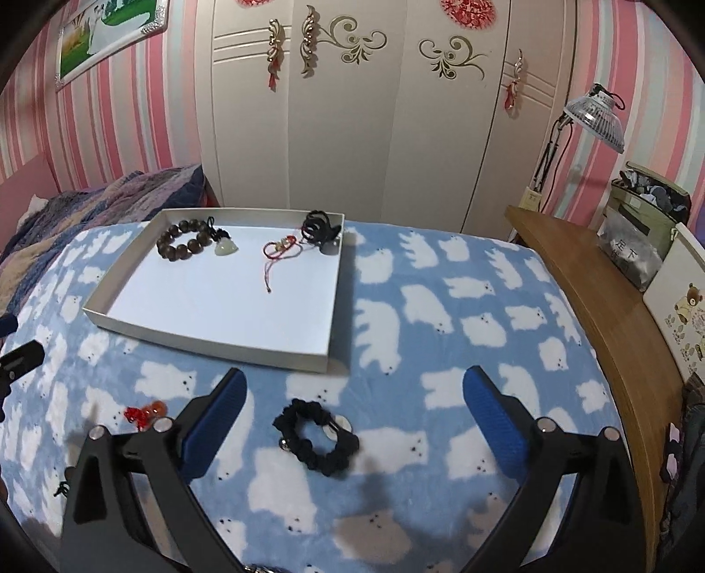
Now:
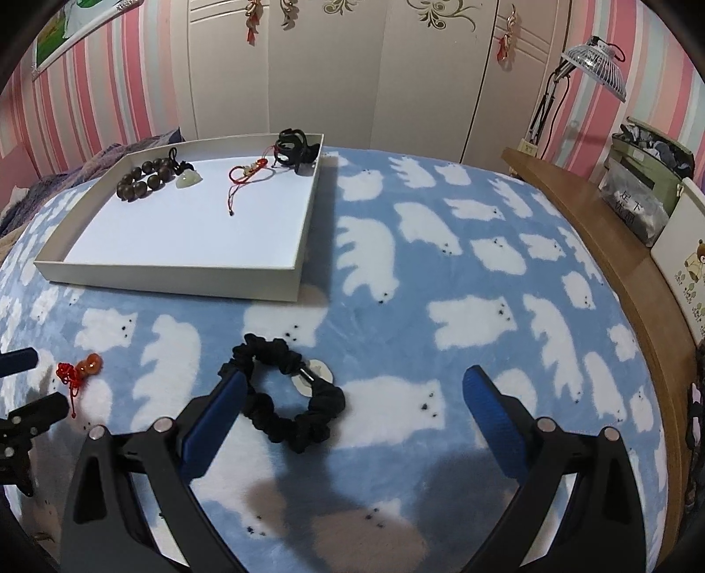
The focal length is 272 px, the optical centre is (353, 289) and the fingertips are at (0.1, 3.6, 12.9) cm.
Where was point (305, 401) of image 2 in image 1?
[332, 443]
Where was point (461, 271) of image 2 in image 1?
[451, 347]
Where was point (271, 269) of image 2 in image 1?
[309, 354]
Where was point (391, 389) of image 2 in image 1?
[390, 436]
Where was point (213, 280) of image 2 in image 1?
[261, 355]
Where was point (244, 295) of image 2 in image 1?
[285, 366]
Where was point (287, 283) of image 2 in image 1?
[320, 361]
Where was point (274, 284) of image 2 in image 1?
[310, 361]
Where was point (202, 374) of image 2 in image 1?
[256, 422]
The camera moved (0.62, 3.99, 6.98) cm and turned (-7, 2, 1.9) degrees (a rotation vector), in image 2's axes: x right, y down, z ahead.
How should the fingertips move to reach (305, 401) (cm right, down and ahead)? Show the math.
In image 1: (332, 443)
Lens distortion: significant, but it mostly cancels in the depth
Corrected for the turn = (332, 443) rotated by (7, -2, -1.9) degrees = (328, 403)
Parallax in x = 328 − 305 = 23 px
Pixels from centre = 328 − 353 = -25 px
Depth = (focal length × move right − pixels from centre × move ahead) / parallax = (272 × 0.62 − (-25) × 6.98) / 23 = (168.64 − (-174.5)) / 23 = 343.14 / 23 = 14.9 cm
Right of the camera ≈ -2.8 cm
Down from the camera ≈ 6.6 cm
From the fingertips = (right, down, depth) − fingertips = (-2.8, 6.6, 14.9) − (0.1, 3.6, 12.9) = (-2.9, 3.0, 2.0) cm
Would the fingertips close on that exact spot? no
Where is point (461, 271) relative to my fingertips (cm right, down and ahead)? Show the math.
In image 1: (451, 347)
Lens distortion: too large to triangulate
Estimated depth ≈ 21.5 cm
Right of the camera ≈ 9.2 cm
Down from the camera ≈ -1.5 cm
From the fingertips = (right, down, depth) − fingertips = (9.2, -1.5, 21.5) − (0.1, 3.6, 12.9) = (9.1, -5.1, 8.6) cm
Would the fingertips close on that exact spot? no
